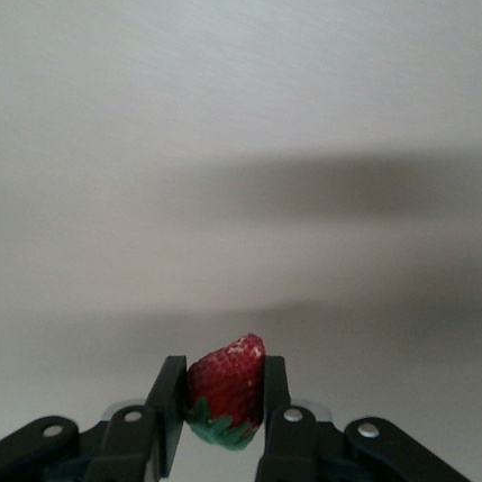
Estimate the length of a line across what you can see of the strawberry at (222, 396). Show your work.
True size ≈ 3.3 cm
Edges: (222, 446), (224, 346)
Size in the image = sqrt((224 - 222)^2 + (446 - 346)^2) = 100 px
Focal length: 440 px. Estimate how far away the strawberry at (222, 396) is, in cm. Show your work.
Depth = focal length * true size / size in the image = 440 * 3.3 / 100 = 14.5 cm
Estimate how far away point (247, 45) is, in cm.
18.5
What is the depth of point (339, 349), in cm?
21.2
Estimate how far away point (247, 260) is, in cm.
20.8
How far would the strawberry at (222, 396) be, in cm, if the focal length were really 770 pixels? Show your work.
Depth = focal length * true size / size in the image = 770 * 3.3 / 100 = 25.4 cm
